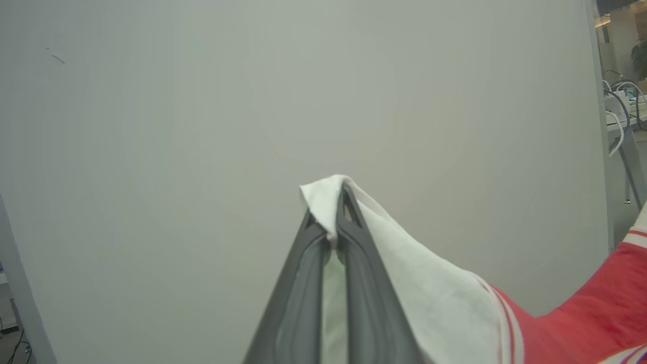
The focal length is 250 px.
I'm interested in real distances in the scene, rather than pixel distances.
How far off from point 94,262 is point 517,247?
2.486 ft

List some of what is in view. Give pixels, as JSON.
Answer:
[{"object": "white sleeve", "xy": [430, 293]}]

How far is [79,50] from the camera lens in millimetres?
372

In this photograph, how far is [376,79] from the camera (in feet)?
1.472

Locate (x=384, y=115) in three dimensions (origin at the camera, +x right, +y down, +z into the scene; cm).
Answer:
(11.1, -10.5, 44.7)

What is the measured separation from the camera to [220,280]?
39.6 cm

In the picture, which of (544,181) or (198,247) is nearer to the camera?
(198,247)

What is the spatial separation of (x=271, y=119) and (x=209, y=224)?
20.1 cm

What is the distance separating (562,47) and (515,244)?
0.442 meters

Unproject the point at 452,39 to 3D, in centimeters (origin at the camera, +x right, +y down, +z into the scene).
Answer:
(25.2, -26.2, 47.4)

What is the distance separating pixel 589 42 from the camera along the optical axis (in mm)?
550

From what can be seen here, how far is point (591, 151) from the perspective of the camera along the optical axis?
51.9 centimetres

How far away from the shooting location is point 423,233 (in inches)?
17.92

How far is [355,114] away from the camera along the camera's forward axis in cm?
43.9

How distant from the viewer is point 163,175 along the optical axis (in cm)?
38.3

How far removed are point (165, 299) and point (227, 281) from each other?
99 millimetres

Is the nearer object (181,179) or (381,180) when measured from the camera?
(181,179)
